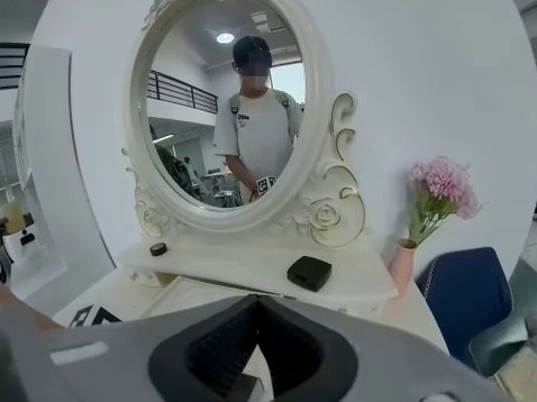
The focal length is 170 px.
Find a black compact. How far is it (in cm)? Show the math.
Pixel: (309, 273)
Endpoints: (291, 265), (327, 280)
Size in the image = √((327 − 291)² + (280 − 265)²) = 39 px
True size ≈ 6.9 cm
Depth = focal length × true size / size in the image = 170 × 6.9 / 39 = 30.1 cm
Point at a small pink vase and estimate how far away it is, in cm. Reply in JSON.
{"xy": [401, 264], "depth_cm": 27.5}
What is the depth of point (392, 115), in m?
0.247
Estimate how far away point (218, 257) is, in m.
0.403
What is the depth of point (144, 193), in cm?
46.3
